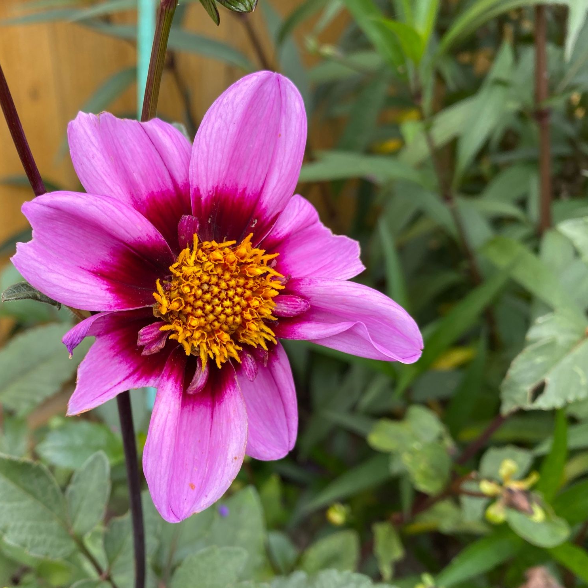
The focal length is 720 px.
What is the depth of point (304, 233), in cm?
17.0
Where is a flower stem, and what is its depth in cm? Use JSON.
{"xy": [542, 116], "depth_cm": 31.3}
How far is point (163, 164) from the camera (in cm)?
16.2
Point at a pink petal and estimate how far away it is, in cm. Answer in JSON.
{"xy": [247, 157], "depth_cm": 16.4}
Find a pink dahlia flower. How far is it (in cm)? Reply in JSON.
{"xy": [202, 281], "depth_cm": 16.7}
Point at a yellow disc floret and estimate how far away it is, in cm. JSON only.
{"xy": [219, 298], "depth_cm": 16.8}
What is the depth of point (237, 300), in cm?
16.7
